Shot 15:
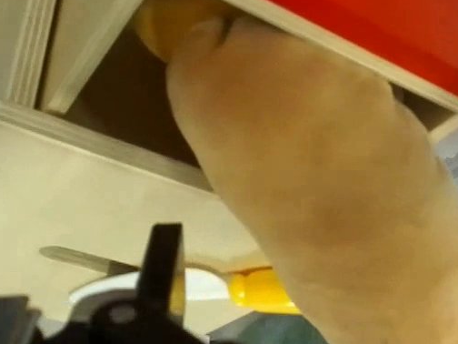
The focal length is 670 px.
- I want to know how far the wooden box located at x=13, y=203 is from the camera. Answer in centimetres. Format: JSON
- {"value_cm": 22.7}
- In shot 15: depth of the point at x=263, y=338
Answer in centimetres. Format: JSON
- {"value_cm": 67.6}
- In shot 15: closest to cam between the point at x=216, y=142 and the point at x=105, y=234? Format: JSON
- {"value": "point at x=216, y=142"}
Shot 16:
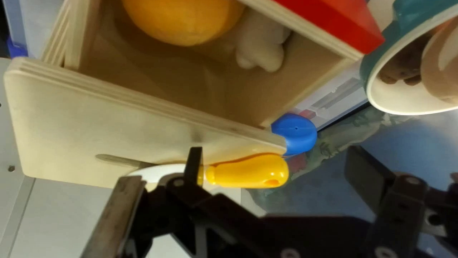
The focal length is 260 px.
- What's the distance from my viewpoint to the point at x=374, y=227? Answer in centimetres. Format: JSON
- {"value_cm": 7.9}
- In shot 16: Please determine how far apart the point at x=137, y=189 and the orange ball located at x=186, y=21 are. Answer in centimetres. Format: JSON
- {"value_cm": 8.0}
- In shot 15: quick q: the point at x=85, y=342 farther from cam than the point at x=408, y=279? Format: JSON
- {"value": false}
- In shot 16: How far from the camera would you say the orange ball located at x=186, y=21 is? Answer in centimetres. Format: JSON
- {"value_cm": 12.6}
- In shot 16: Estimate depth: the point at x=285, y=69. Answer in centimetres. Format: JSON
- {"value_cm": 15.2}
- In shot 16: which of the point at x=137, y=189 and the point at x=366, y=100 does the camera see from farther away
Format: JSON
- {"value": "point at x=366, y=100"}
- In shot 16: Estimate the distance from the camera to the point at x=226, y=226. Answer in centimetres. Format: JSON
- {"value_cm": 8.2}
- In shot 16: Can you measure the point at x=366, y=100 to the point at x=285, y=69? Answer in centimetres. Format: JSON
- {"value_cm": 23.2}
